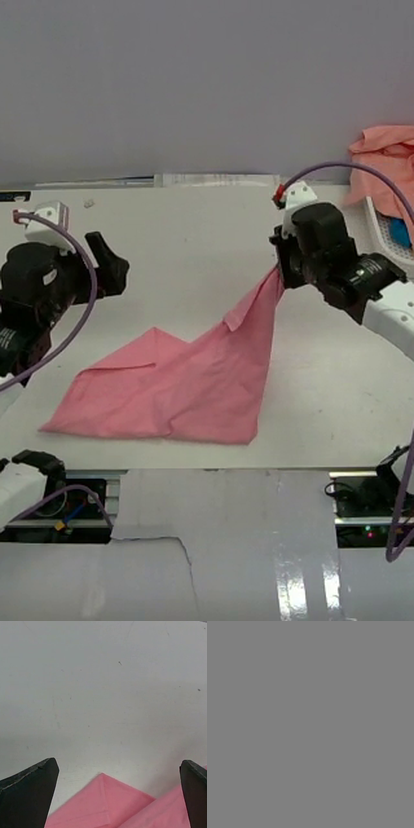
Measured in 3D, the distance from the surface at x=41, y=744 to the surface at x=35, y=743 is 1 cm.
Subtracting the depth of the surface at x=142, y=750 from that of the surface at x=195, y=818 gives -33 cm.
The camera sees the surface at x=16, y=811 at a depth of 10 cm.
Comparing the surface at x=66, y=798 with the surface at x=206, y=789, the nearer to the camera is the surface at x=206, y=789.
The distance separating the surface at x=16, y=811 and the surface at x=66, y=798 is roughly 29 cm.
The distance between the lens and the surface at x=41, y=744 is 40 cm.
